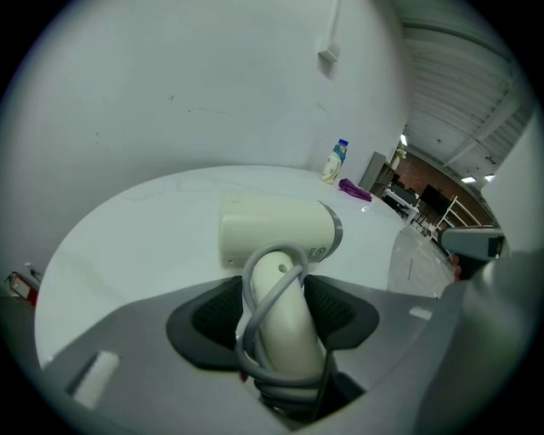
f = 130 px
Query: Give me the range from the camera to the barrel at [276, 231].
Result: around 9.1 centimetres
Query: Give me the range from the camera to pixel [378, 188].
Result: around 144.7 centimetres
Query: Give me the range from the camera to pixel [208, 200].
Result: around 26.0 centimetres
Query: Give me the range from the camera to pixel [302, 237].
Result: around 10.0 centimetres
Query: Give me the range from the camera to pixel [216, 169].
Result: around 39.6 centimetres
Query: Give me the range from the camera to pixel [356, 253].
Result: around 22.7 centimetres
